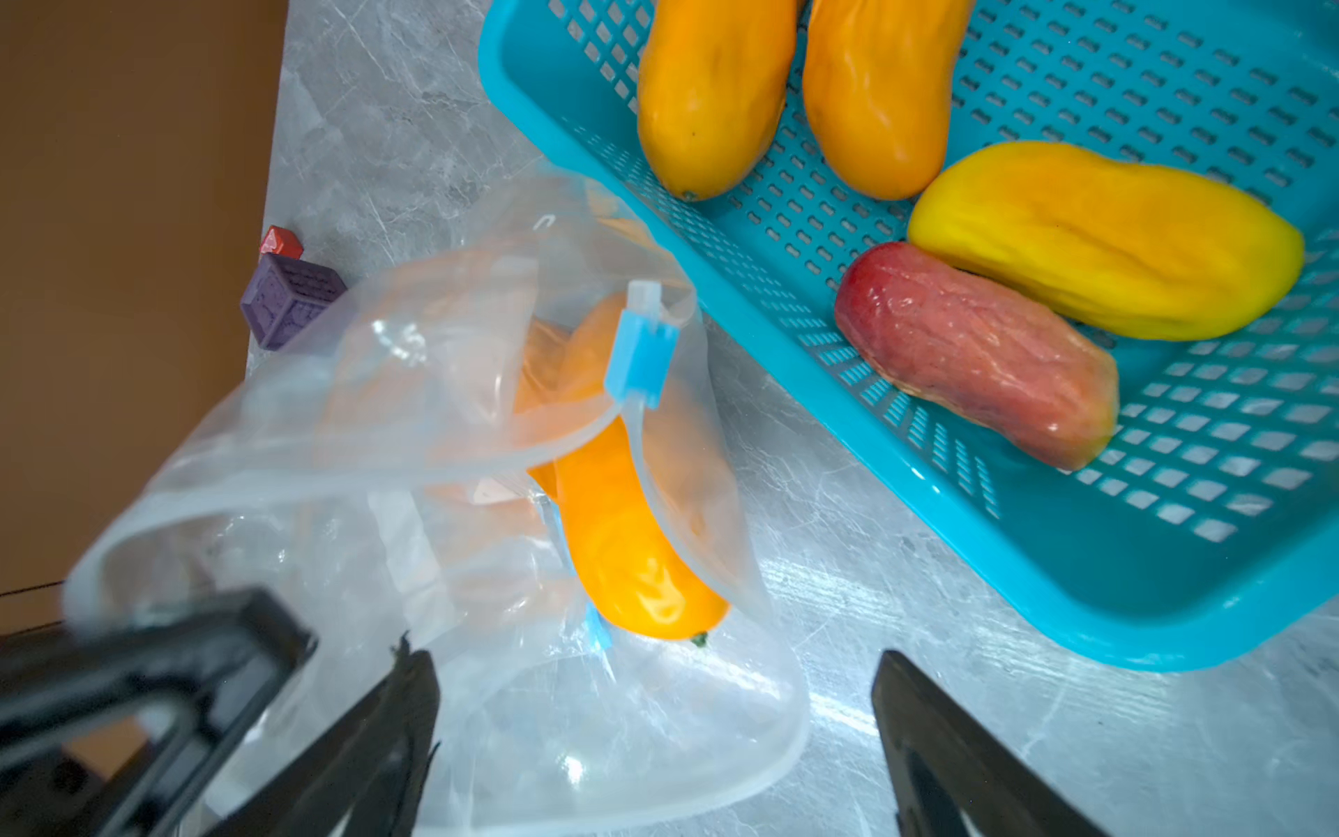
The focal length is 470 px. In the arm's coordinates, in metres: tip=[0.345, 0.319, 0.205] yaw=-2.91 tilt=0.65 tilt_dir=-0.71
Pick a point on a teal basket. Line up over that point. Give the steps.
Teal basket: pixel (1164, 556)
Where the gripper would land: (793, 521)
Offset right in the image: about 0.121 m
Offset up in the image: about 0.013 m (measured parallel to the ground, though from here the point appears below the landing spot)
Image right, in the arm's axes = (cos(yaw), sin(yaw)) = (cos(-2.91), sin(-2.91)) = (-0.973, -0.230)
Image up, in the arm's axes = (-sin(yaw), cos(yaw)) = (0.230, -0.973)
Move = offset right * image right + offset up * image up = 0.121 * (-0.973, -0.230) + 0.013 * (0.230, -0.973) = (-0.115, -0.040) m
New position = tip + move = (0.345, 0.319) + (-0.115, -0.040) = (0.230, 0.279) m
Length of the move = sqrt((-0.115)^2 + (-0.040)^2) = 0.122 m
Lined up before moving (within 0.02 m)? 0.122 >= 0.02, so no
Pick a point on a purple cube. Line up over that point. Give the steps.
Purple cube: pixel (295, 289)
Where the gripper would land: (793, 521)
Offset right in the image: about -0.376 m
Offset up in the image: about 0.149 m
Image right, in the arm's axes = (cos(yaw), sin(yaw)) = (cos(-2.91), sin(-2.91)) = (-0.973, -0.230)
Image up, in the arm's axes = (-sin(yaw), cos(yaw)) = (0.230, -0.973)
Move = offset right * image right + offset up * image up = -0.376 * (-0.973, -0.230) + 0.149 * (0.230, -0.973) = (0.400, -0.058) m
New position = tip + move = (0.345, 0.319) + (0.400, -0.058) = (0.745, 0.261) m
Length of the move = sqrt(0.400^2 + (-0.058)^2) = 0.404 m
Lined up before moving (within 0.02 m)? 0.404 >= 0.02, so no
